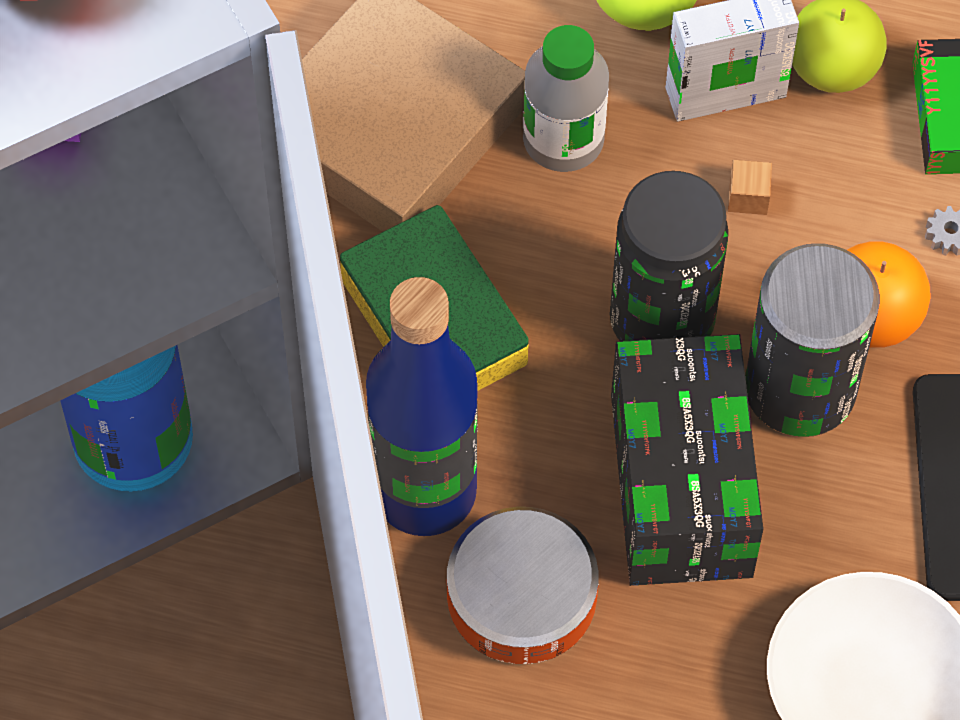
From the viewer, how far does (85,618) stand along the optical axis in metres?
1.774

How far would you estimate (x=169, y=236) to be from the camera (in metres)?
1.604

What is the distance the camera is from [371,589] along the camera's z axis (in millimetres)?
1268

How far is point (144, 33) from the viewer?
1.386m

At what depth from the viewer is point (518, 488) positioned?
181.1cm

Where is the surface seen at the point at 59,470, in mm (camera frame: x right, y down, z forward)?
(-241, 63, 1798)

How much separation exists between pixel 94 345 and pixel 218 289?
6.9 cm

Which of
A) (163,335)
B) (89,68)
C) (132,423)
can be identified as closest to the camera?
(89,68)

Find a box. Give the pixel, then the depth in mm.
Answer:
[686,460], 1740 mm

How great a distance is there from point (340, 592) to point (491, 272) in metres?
0.317

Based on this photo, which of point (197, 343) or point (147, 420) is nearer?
point (147, 420)

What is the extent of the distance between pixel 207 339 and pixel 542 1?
12.44 inches

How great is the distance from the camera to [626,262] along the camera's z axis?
176.1 cm

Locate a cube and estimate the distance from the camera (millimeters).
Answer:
(750, 187), 1874 millimeters

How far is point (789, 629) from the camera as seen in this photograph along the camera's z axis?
1747 mm

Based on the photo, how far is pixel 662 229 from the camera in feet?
5.715

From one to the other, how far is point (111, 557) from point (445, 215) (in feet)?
0.933

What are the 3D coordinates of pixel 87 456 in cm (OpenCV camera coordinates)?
(-22.1, 5.4, 176.7)

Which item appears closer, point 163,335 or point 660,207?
point 163,335
